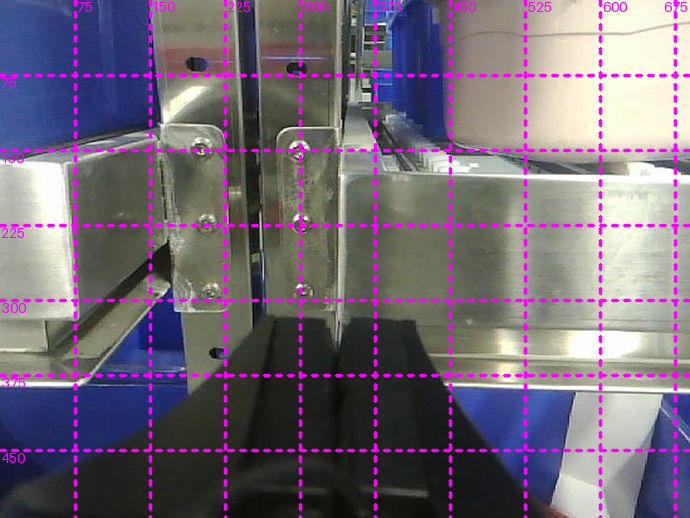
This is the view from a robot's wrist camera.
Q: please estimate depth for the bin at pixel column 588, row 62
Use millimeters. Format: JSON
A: {"value_mm": 430}
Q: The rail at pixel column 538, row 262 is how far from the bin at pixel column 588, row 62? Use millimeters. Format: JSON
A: {"value_mm": 232}
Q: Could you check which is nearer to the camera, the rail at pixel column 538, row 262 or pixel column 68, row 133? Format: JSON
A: {"value": "rail at pixel column 538, row 262"}
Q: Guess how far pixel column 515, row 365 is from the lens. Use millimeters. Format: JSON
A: {"value_mm": 282}
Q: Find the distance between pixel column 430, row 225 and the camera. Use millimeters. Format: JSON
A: {"value_mm": 261}
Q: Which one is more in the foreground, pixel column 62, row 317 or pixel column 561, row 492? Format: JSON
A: {"value": "pixel column 62, row 317"}
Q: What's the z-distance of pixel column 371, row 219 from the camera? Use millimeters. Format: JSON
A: {"value_mm": 264}
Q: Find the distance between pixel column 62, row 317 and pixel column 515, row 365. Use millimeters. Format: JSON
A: {"value_mm": 198}
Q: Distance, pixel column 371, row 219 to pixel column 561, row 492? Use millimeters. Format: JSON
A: {"value_mm": 805}
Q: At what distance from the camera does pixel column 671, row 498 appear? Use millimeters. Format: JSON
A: {"value_mm": 869}
